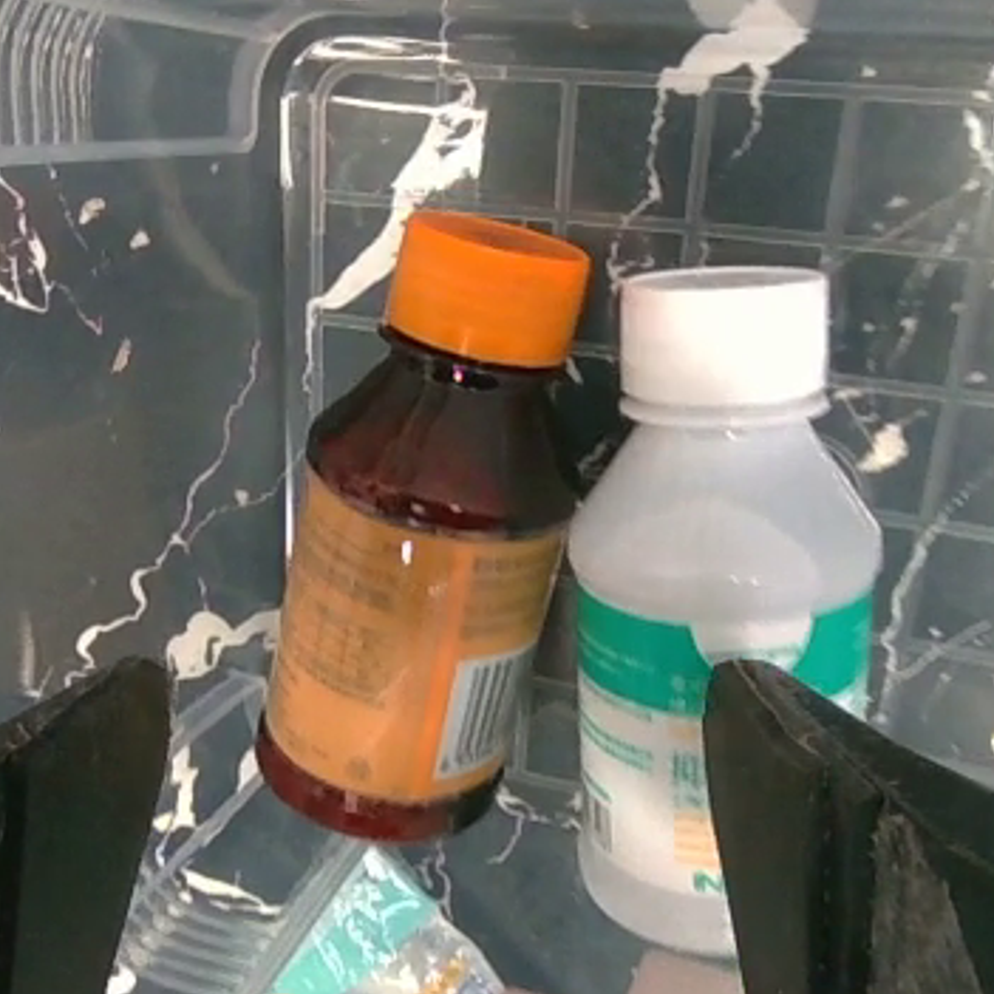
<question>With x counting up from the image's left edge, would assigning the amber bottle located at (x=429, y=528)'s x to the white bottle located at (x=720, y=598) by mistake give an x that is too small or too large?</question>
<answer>Too small</answer>
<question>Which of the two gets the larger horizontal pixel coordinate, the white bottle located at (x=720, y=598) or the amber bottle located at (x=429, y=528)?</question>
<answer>The white bottle</answer>
